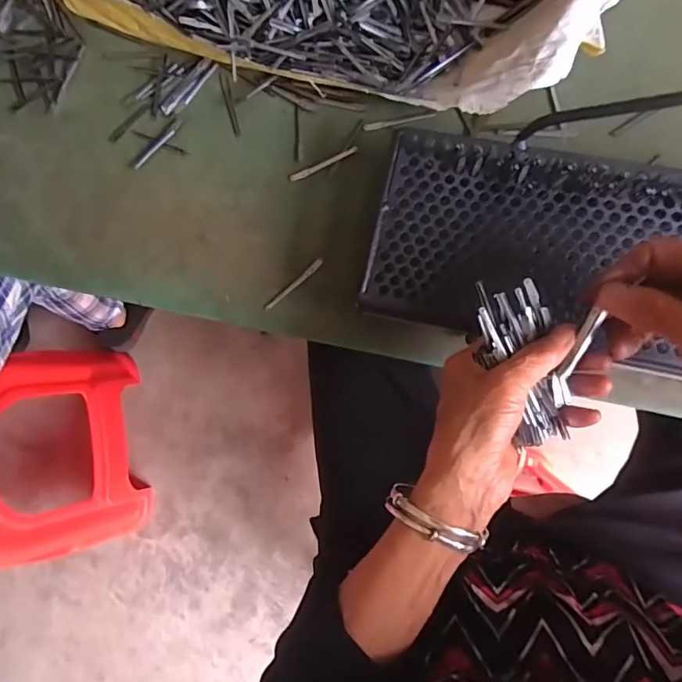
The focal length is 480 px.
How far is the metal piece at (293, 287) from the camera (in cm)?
44.8
